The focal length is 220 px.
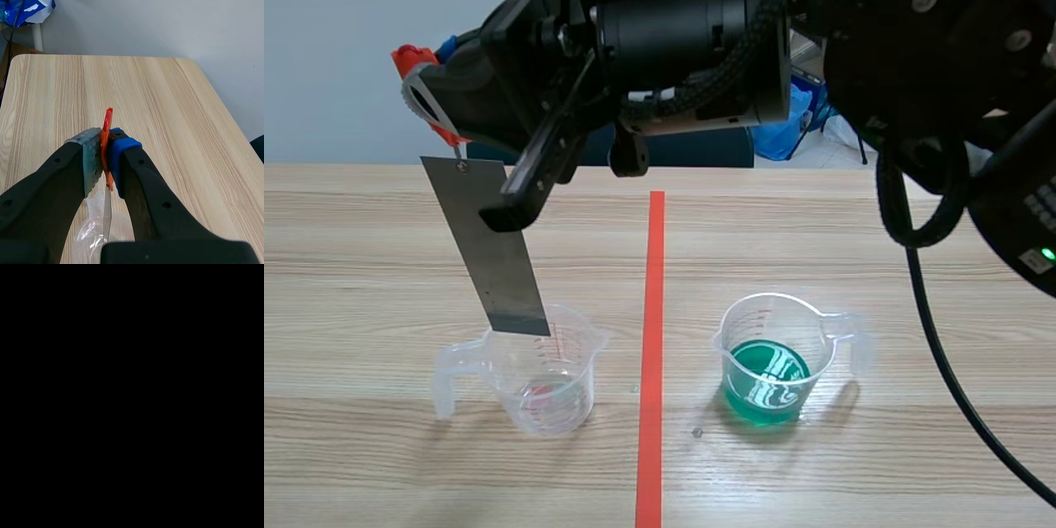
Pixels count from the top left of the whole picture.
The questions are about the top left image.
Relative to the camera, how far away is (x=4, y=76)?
3.186 ft

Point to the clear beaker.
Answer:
[90, 238]

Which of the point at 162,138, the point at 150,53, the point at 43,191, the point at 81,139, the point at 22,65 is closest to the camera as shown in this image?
the point at 43,191

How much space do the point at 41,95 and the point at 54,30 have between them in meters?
0.50

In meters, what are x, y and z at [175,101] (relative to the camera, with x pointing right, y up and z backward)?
(0.121, 0.084, -0.599)

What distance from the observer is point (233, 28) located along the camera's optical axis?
636 millimetres

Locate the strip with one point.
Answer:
(105, 217)

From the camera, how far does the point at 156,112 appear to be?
0.56 m

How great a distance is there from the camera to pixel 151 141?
49.8 cm

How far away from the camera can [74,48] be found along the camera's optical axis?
901 mm

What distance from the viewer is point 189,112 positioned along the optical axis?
58.0 centimetres

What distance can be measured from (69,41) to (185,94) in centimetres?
56.5

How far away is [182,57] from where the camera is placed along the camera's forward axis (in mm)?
751

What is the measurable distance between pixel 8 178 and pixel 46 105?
0.20 meters

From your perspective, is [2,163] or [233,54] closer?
[2,163]

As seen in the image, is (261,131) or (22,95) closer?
(22,95)

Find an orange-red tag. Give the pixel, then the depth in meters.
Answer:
(104, 142), 0.122 meters

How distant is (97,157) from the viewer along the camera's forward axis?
0.12 meters

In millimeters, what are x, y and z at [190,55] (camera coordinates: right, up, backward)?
(200, 261, -738)

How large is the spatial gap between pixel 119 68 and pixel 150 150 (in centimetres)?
30.2
